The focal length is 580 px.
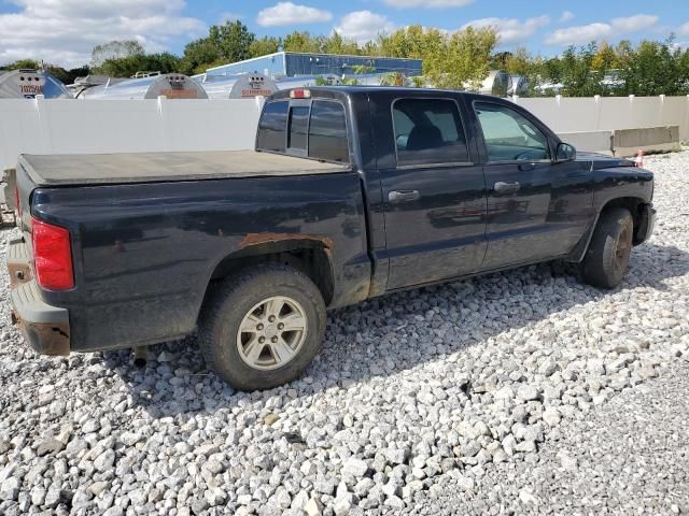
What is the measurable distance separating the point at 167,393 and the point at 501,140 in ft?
10.7

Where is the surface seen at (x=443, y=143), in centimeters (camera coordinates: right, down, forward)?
(74, -87, 435)

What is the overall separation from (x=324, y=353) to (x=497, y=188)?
1.86 meters

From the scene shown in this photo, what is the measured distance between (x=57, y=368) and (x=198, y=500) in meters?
1.80

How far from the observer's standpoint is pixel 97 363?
4031 mm

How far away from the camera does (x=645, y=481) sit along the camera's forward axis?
9.36 ft

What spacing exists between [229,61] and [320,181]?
8103cm

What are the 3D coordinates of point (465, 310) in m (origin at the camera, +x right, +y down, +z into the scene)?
(1.04, 0.45, 4.97)

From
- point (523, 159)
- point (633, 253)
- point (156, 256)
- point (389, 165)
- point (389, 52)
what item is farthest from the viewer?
point (389, 52)

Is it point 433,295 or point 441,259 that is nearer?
point 441,259

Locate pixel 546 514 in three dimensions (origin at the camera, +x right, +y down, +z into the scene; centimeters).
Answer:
(93, 118, 266)

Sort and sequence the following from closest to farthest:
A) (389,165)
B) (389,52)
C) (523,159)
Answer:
(389,165) → (523,159) → (389,52)

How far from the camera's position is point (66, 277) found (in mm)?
2920

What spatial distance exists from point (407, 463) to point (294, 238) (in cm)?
147

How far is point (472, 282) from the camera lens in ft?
18.5

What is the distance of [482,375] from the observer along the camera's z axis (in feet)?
12.9

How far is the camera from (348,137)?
13.0 ft

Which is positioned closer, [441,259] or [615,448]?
[615,448]

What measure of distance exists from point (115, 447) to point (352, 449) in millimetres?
1310

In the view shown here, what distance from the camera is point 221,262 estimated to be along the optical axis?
137 inches

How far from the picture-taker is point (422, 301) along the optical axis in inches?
203

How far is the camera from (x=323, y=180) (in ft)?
12.0

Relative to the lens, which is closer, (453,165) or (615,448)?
(615,448)
